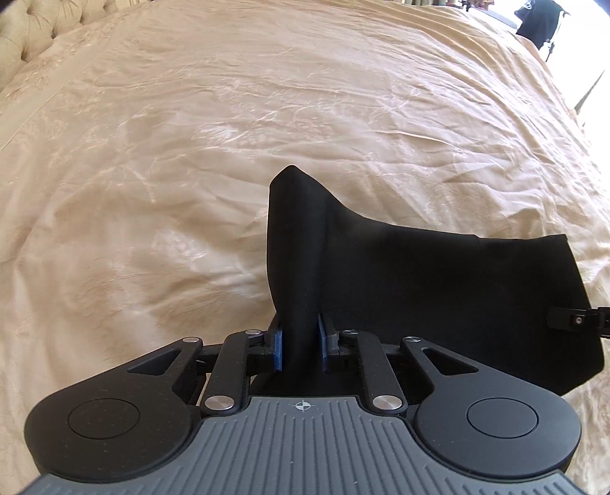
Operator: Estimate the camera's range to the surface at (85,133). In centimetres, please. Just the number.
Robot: 28.3
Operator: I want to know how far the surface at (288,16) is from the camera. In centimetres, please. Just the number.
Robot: 58.7
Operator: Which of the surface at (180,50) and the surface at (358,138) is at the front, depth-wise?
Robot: surface at (358,138)
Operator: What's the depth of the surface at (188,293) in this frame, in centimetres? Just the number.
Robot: 19.0
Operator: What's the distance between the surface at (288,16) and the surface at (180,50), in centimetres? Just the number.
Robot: 36.7
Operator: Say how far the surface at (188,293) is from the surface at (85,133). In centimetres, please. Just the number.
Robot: 32.0
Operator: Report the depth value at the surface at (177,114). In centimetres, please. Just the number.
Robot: 29.8
